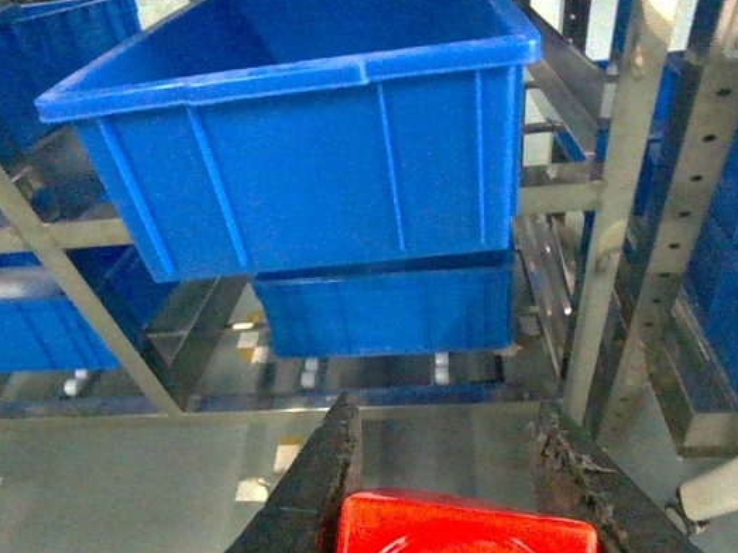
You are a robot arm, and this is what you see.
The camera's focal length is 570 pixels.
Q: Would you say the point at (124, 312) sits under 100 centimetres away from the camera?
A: Yes
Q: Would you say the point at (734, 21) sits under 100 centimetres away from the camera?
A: Yes
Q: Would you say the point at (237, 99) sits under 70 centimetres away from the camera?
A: Yes
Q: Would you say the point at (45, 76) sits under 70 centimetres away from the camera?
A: No
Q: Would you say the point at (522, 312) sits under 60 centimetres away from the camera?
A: No
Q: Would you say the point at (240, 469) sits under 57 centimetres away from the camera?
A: No
